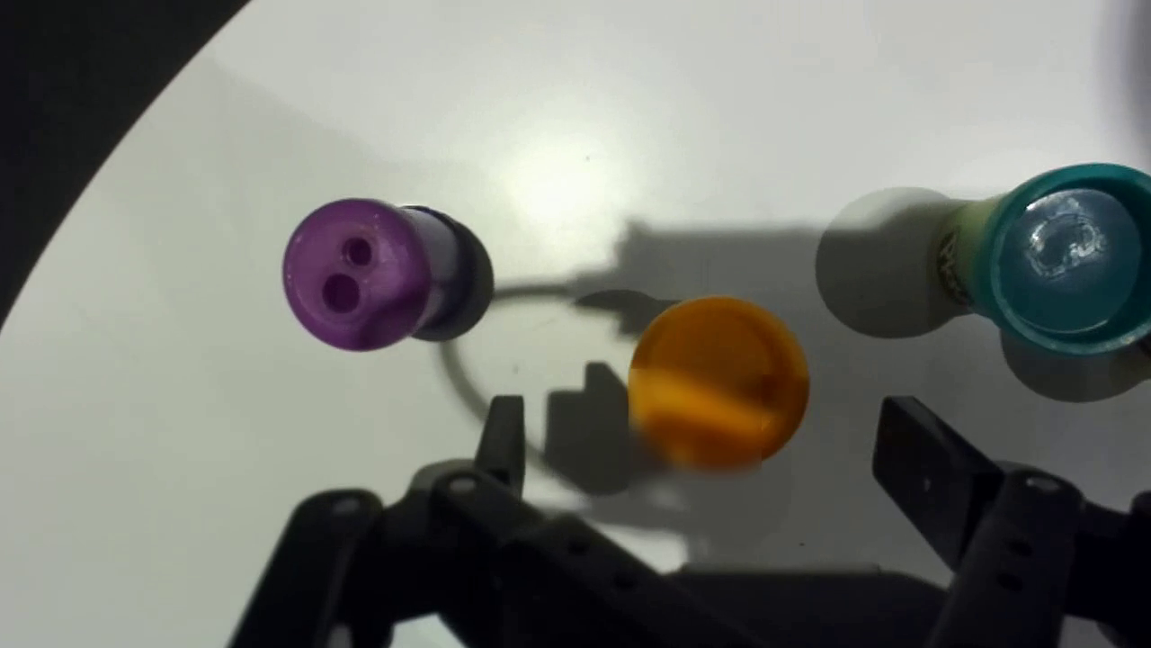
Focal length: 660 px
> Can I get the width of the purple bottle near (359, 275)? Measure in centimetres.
4.2 cm
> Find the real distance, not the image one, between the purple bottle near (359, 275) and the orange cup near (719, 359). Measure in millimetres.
106 mm
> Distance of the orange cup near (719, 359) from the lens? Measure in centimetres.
18.9 cm
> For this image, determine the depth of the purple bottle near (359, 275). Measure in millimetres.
191 mm
